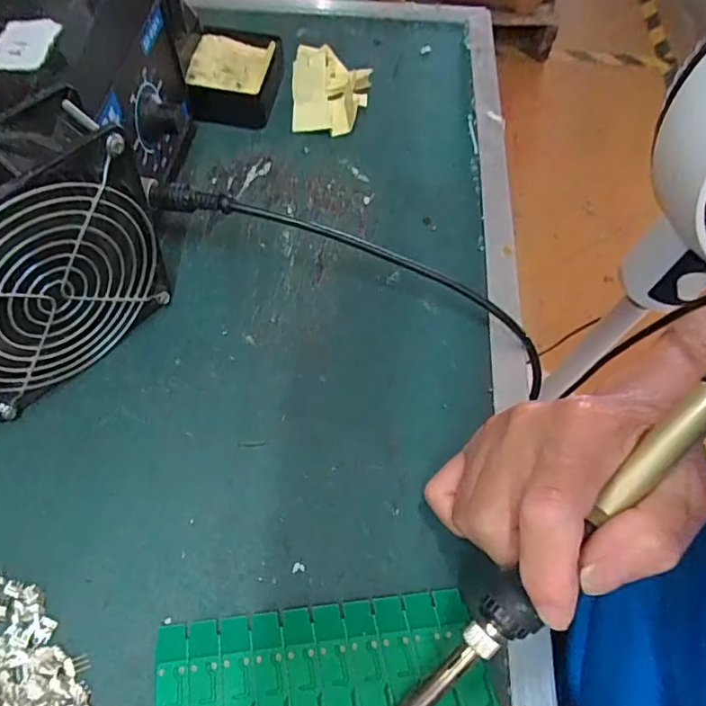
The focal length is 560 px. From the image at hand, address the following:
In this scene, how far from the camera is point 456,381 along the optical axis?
1.048 feet

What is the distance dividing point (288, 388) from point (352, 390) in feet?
0.117

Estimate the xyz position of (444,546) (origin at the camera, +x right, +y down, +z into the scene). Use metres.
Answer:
(0.044, 0.094, 0.270)

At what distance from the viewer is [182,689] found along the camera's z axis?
0.705 feet

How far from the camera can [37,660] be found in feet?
0.706

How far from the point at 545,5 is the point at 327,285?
1813 mm

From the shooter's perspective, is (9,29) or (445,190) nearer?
(9,29)

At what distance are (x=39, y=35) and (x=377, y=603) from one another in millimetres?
341

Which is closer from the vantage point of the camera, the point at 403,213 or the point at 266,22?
the point at 403,213

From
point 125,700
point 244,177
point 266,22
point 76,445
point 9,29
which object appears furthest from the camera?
point 266,22

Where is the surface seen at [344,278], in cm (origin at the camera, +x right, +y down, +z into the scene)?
(-0.6, -4.4, 34.6)

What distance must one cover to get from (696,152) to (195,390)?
502 mm

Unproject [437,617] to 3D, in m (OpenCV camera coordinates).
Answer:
(0.038, 0.119, 0.248)

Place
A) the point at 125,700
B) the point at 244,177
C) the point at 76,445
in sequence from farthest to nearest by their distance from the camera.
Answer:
the point at 244,177 → the point at 76,445 → the point at 125,700

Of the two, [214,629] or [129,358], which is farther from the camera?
[129,358]

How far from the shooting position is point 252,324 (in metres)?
0.322

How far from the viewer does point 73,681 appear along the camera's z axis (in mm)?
214

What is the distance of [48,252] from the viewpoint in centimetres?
22.9

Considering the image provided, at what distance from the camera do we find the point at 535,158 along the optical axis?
1661mm

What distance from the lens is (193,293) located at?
329 millimetres

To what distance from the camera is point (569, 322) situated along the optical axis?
1.358 metres

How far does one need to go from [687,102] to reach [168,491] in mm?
534

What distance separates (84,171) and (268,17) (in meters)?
0.319
